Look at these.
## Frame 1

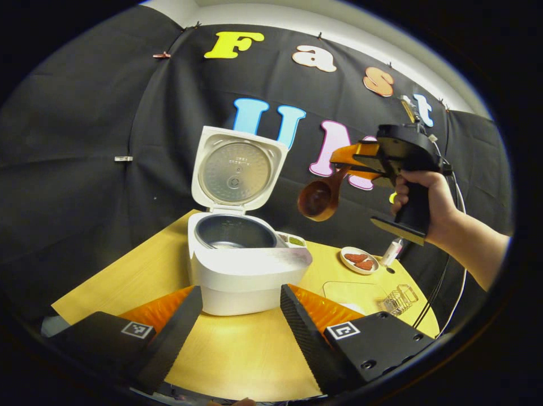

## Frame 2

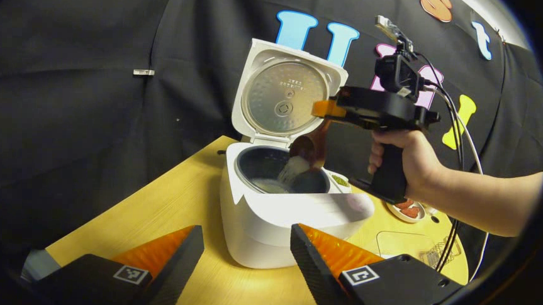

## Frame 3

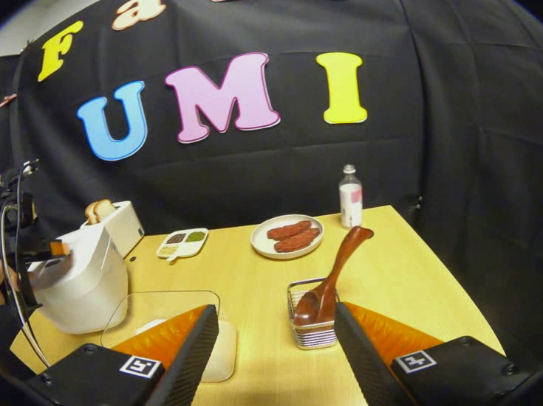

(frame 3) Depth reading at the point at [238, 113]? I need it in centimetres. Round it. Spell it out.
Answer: Seventy-two centimetres.
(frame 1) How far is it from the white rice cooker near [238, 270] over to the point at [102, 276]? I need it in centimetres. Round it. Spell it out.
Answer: Thirty-six centimetres.
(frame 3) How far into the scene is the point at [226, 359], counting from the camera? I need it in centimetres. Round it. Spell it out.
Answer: Twenty-eight centimetres.
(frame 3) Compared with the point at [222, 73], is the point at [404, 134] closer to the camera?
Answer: No.
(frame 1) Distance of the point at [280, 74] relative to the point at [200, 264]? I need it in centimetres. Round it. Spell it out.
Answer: Ninety-five centimetres.
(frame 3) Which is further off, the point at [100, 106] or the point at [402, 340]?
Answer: The point at [100, 106].
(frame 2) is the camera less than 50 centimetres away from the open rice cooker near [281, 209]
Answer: Yes.
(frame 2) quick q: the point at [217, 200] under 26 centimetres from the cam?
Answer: No.
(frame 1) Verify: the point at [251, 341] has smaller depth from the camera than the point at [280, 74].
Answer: Yes.
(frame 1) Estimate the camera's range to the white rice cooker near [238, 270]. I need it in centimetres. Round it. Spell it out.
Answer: Twenty-six centimetres.
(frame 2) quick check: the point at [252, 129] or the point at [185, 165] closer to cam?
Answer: The point at [252, 129].
